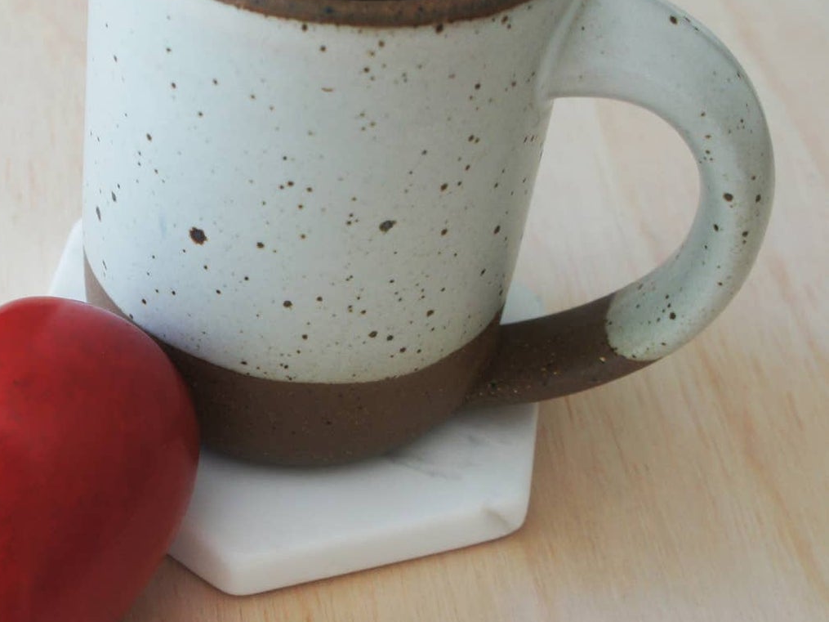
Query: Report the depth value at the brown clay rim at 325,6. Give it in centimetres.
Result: Approximately 36.5 centimetres.
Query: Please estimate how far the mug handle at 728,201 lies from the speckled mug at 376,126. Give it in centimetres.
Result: Approximately 7.2 centimetres.
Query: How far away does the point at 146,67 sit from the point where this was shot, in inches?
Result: Approximately 15.2 inches.
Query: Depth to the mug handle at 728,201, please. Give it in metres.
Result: Approximately 0.407 metres.
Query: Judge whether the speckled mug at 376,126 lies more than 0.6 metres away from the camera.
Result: No.
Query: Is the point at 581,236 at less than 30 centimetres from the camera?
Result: No.
